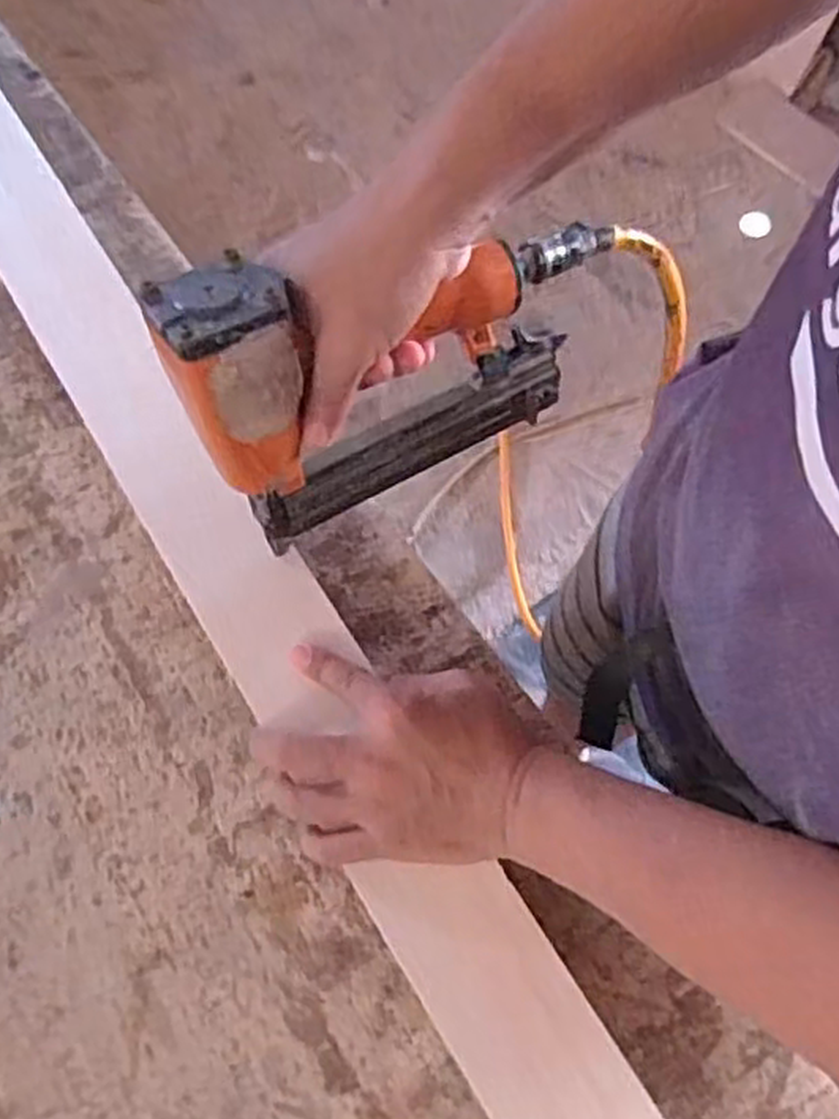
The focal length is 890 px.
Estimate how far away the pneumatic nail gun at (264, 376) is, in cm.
49.2
